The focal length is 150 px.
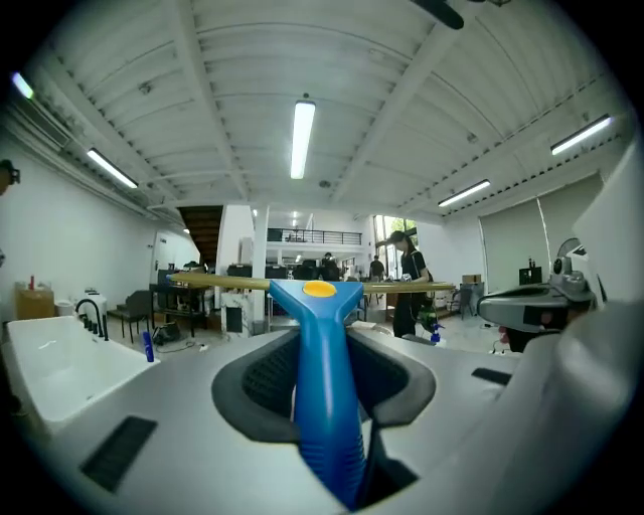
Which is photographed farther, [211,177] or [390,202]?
[390,202]

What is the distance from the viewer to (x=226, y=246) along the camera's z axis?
349.9 cm

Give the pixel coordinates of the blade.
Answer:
[216,283]

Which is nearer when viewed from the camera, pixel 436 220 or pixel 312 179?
pixel 312 179

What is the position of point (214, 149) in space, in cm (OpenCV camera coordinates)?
(-171.0, -170.2, 188.5)

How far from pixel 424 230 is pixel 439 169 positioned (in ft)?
12.91

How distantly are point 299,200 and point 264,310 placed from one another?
267.8 cm

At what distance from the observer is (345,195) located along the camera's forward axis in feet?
12.09

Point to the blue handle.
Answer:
(324, 383)

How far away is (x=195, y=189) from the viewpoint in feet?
9.52

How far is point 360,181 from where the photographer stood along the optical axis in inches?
120.18

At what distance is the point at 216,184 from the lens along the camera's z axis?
2870 millimetres

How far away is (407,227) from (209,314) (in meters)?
8.36

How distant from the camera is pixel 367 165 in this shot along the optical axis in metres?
2.51

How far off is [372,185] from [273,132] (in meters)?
2.33

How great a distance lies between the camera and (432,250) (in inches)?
207.42

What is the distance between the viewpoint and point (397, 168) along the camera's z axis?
2508mm

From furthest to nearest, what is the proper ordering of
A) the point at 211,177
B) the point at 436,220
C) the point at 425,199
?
the point at 436,220
the point at 425,199
the point at 211,177

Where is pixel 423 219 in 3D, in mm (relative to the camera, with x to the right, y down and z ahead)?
(3390, -1142, 4433)
